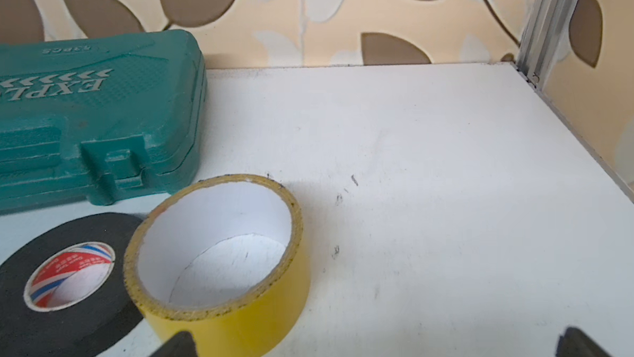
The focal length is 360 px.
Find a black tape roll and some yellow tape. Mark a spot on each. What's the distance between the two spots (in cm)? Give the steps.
Black tape roll: at (34, 340), depth ≈ 18.3 cm
Yellow tape: at (235, 330), depth ≈ 17.3 cm
Gap across the image ≈ 10.8 cm
Depth gap = 18.3 − 17.3 = 1.0 cm
Total distance = √(gap across the image² + depth gap²) = √(10.8² + 1.0²) = 10.8 cm
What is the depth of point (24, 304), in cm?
19.7
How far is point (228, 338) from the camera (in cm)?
17.6
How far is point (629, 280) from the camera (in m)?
0.249
